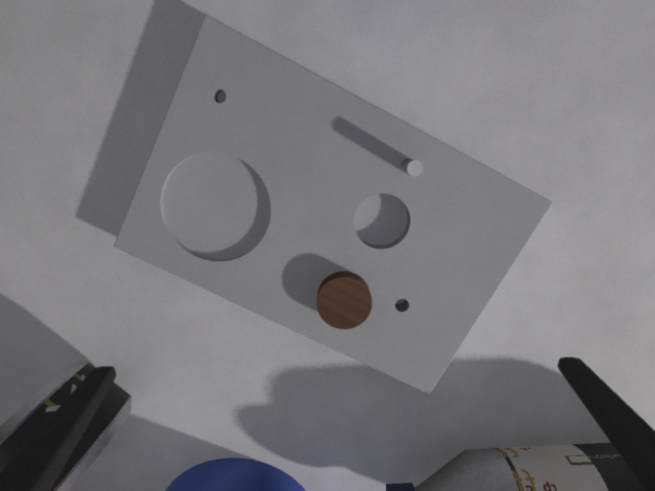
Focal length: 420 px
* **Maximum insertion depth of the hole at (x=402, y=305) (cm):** 1.0
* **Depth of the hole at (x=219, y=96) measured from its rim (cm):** 0.7
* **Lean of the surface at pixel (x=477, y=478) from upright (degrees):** 10
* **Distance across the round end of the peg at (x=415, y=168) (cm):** 0.6
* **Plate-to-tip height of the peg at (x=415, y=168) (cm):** 1.7
